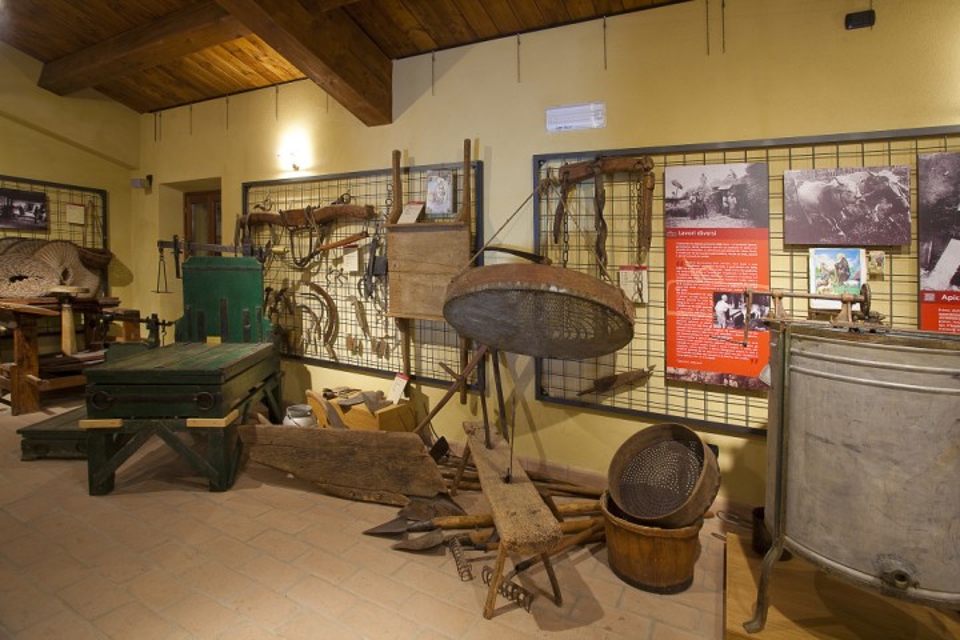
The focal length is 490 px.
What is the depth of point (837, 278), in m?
2.385
